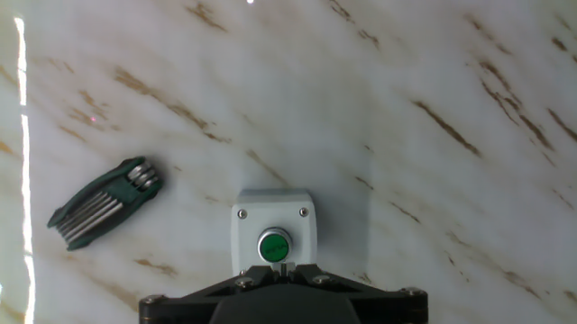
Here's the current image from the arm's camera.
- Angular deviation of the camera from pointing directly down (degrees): 6 degrees
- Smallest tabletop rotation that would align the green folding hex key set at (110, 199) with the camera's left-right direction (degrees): 34 degrees
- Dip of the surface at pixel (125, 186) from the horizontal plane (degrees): 2 degrees
